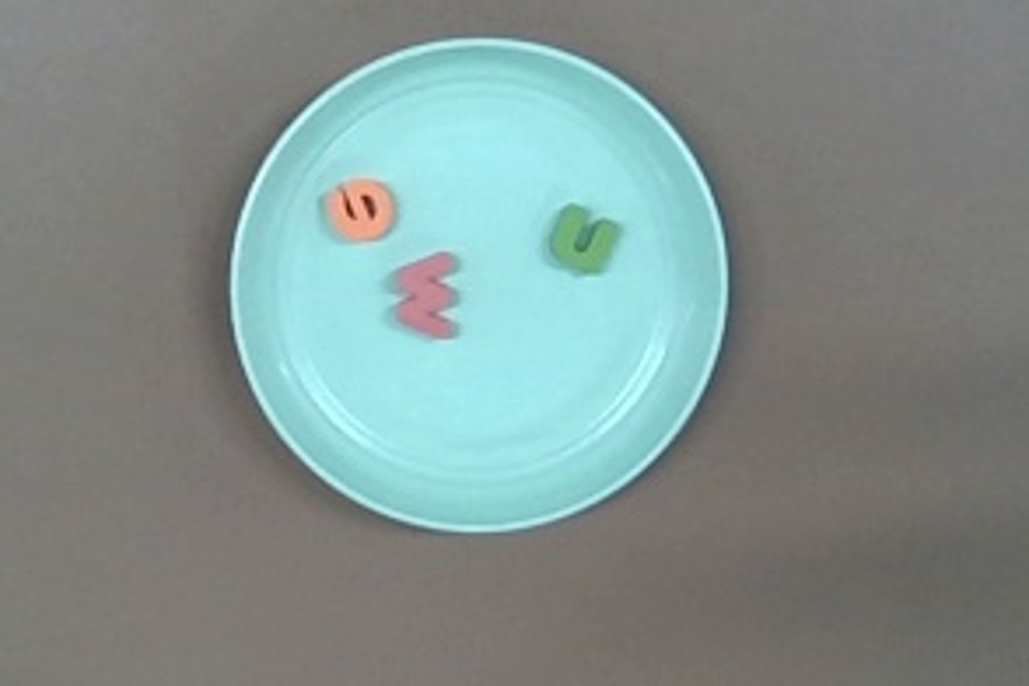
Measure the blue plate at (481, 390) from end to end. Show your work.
Physical size ≈ 19.8 cm
Endpoints: (232, 285), (726, 285)
Size in the image = 726 - 232 = 494 px
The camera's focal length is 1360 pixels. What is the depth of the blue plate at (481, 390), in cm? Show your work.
Distance = focal length * physical size / size in the image = 1360 * 19.8 / 494 = 54.5 cm
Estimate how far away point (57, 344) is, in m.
0.57
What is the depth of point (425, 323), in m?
0.56
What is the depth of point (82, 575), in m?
0.59
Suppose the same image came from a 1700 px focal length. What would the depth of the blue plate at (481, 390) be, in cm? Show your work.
Distance = focal length * physical size / size in the image = 1700 * 19.8 / 494 = 68.1 cm
